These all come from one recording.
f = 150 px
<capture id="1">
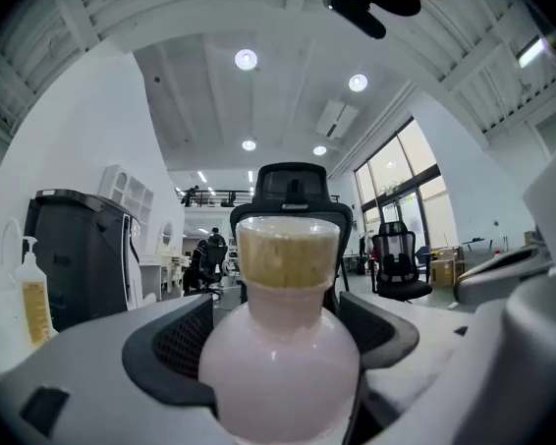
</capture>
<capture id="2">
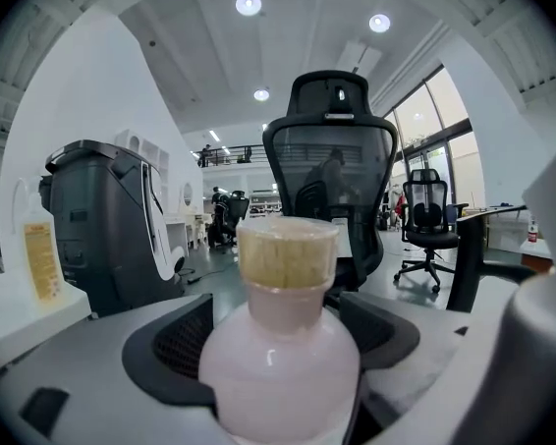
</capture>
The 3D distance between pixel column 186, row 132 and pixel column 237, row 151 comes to 2.34 metres.
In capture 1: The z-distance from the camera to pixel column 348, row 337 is 0.07 metres.
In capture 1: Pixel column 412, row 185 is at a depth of 3.32 metres.
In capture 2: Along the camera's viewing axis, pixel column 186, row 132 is 4.99 metres out.
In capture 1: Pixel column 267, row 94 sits 3.65 metres from the camera.
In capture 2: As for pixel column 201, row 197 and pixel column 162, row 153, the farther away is pixel column 201, row 197.
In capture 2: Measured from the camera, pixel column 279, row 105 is 4.73 metres away.
